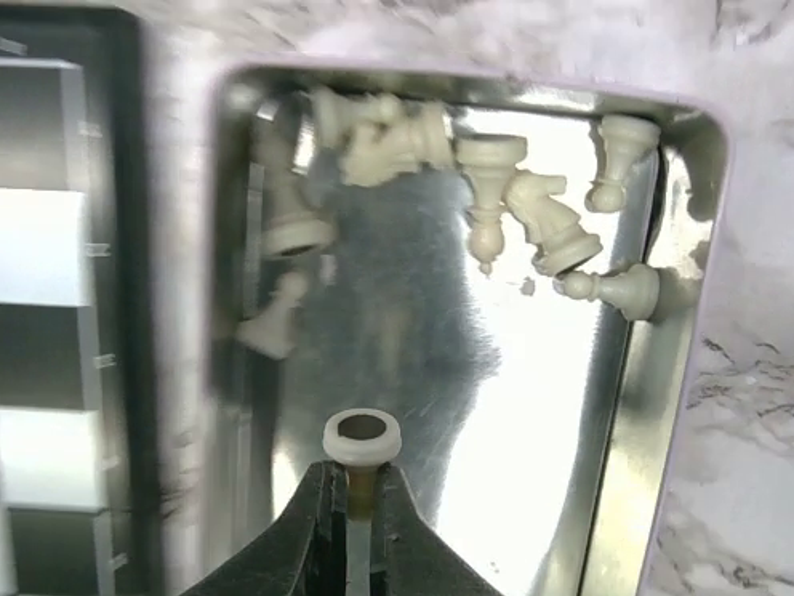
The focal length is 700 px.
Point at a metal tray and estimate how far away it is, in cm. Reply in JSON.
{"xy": [527, 388], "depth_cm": 21.2}
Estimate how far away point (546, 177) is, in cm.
18.8
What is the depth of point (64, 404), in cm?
20.6
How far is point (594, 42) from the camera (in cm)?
18.7
